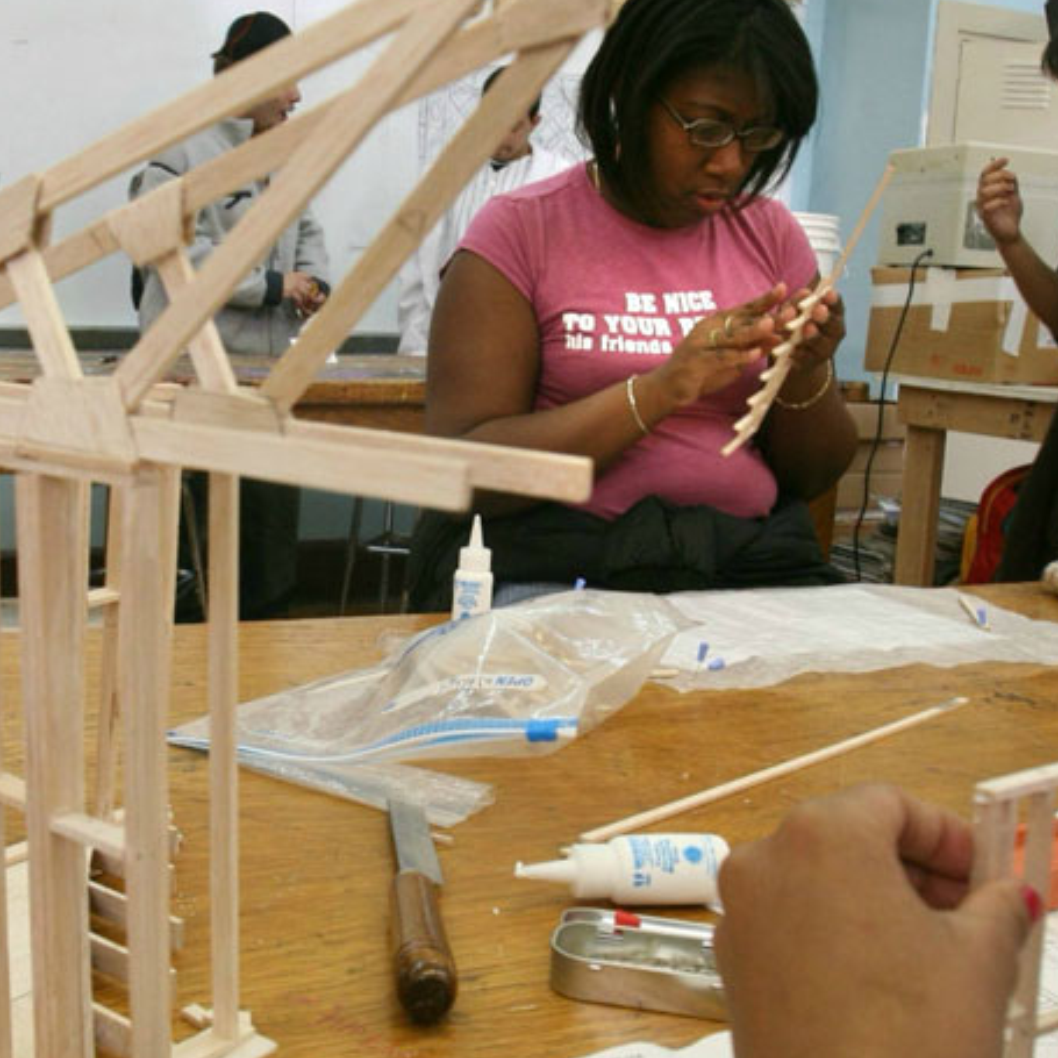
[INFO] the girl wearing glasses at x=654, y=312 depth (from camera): 169.2 centimetres.
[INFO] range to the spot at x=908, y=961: 60.3 centimetres.
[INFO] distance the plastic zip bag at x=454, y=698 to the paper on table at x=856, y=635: 39.9 centimetres.
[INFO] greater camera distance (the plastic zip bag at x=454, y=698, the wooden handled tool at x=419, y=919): The plastic zip bag.
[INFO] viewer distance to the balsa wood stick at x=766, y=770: 109.5 centimetres.
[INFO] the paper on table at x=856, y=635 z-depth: 142.1 centimetres.
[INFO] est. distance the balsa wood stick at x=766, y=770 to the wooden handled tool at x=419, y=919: 31.0 centimetres.
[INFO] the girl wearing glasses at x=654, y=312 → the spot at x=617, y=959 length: 94.7 centimetres.
